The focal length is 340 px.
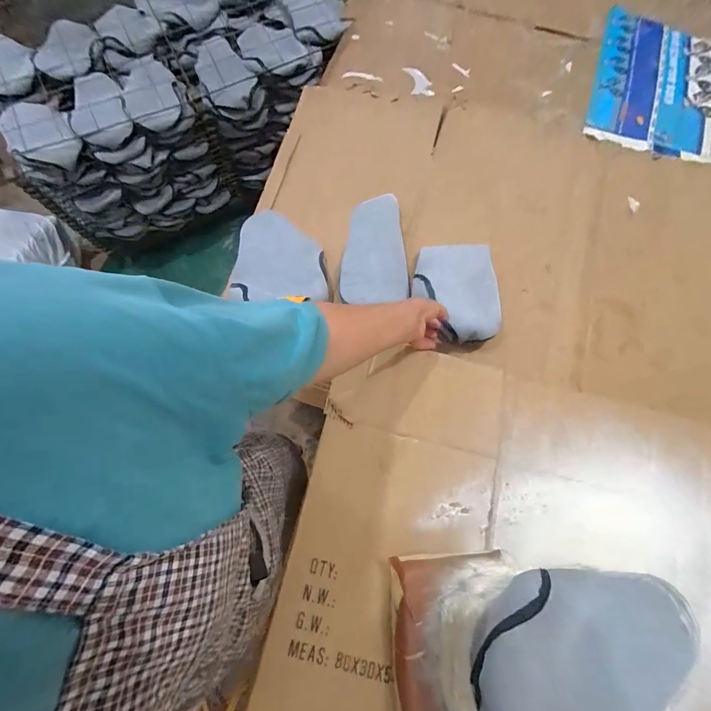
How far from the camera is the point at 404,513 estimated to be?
1.751 feet

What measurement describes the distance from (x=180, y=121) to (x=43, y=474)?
1279 mm

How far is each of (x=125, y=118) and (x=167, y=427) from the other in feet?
3.991

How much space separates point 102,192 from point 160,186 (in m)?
0.176

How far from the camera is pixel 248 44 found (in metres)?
1.068

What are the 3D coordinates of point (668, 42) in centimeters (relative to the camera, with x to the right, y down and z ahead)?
(86.0, -86.0, 94.1)

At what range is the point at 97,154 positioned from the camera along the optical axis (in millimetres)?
1023

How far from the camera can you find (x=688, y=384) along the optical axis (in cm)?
64.3

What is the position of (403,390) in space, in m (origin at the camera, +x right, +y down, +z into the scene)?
(0.082, 0.060, 0.586)

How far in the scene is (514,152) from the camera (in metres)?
0.833

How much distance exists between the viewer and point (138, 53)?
1.089 metres

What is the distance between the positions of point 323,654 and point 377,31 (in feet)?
4.508

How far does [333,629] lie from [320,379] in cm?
36.4

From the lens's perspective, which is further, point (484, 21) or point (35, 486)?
point (484, 21)

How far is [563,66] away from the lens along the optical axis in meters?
0.899

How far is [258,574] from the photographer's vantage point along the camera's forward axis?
373 mm

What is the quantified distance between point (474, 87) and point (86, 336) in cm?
107.1

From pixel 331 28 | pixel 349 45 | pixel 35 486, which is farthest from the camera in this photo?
pixel 331 28

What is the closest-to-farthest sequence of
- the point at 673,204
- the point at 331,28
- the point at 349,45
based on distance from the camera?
the point at 673,204
the point at 349,45
the point at 331,28

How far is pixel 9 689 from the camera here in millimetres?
140

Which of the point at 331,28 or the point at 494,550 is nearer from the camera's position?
the point at 494,550

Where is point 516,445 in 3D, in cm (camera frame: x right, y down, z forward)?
(26.4, 14.7, 56.2)

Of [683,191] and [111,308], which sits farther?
[683,191]
